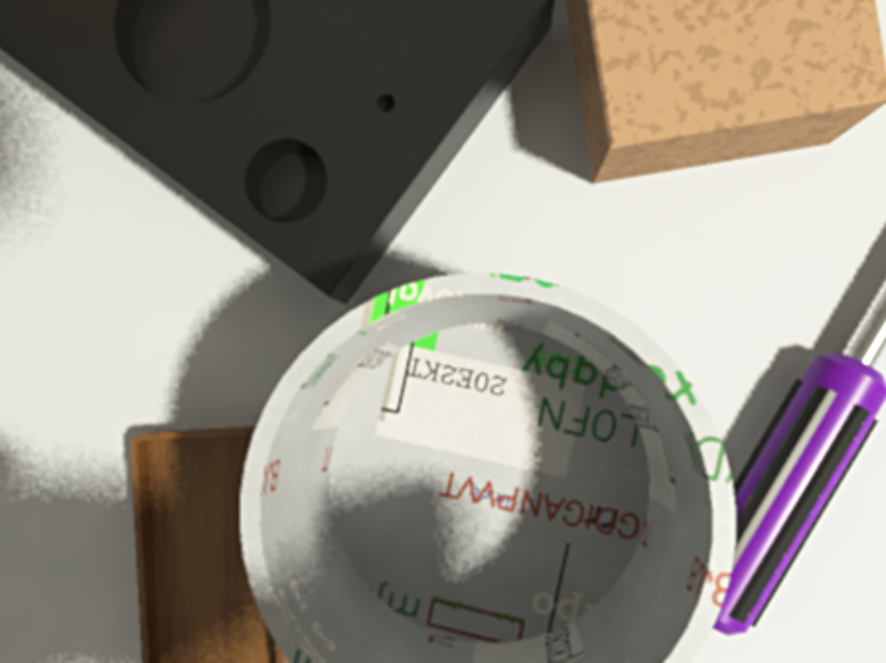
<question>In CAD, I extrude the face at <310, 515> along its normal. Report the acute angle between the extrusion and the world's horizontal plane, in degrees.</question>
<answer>3 degrees</answer>
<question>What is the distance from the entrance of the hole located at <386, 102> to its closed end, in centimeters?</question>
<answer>0.6 cm</answer>
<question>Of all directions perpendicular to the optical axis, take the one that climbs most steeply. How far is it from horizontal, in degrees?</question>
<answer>5 degrees</answer>
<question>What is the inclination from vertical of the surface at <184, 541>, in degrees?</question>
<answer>90 degrees</answer>
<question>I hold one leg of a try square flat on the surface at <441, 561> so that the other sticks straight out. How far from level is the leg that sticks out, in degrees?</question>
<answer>90 degrees</answer>
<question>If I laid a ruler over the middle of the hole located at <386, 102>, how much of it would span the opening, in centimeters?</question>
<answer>0.5 cm</answer>
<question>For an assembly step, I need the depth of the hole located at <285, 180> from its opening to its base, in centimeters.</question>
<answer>1.5 cm</answer>
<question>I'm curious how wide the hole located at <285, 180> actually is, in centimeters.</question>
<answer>2.1 cm</answer>
